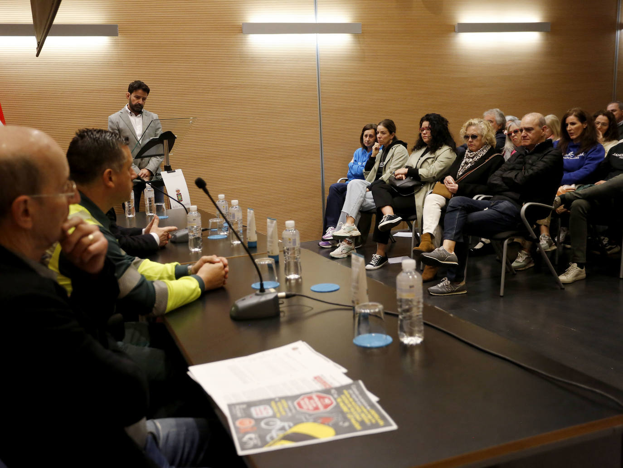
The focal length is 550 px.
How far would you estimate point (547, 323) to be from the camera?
10.9 ft

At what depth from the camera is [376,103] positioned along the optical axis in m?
6.45

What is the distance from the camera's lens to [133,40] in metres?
5.54

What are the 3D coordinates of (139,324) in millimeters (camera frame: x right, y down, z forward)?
(-694, 367, 2221)

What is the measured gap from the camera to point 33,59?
5250 mm

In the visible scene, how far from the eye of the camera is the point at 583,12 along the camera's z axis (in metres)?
7.15

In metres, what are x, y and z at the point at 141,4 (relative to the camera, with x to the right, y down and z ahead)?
(-1.71, -2.31, 5.53)

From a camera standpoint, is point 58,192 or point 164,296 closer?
point 58,192

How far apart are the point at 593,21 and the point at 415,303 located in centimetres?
737

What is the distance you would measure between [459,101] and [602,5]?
245 cm

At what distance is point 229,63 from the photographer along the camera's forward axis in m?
5.89

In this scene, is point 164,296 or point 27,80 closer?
point 164,296

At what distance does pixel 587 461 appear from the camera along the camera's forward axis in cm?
100

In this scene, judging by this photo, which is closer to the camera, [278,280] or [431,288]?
[278,280]

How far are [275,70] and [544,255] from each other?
3547 millimetres

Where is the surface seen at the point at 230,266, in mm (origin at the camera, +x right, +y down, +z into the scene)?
(-341, 139, 2316)

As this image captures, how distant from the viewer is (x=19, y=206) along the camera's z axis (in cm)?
101

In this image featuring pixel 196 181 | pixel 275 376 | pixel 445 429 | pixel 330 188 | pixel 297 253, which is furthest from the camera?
pixel 330 188

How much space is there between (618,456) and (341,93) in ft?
18.6

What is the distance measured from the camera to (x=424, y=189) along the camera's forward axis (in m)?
4.86

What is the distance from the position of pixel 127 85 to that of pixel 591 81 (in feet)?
19.3

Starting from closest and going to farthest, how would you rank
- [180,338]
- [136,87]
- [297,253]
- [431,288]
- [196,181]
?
[180,338] → [196,181] → [297,253] → [431,288] → [136,87]

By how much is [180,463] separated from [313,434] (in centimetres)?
44
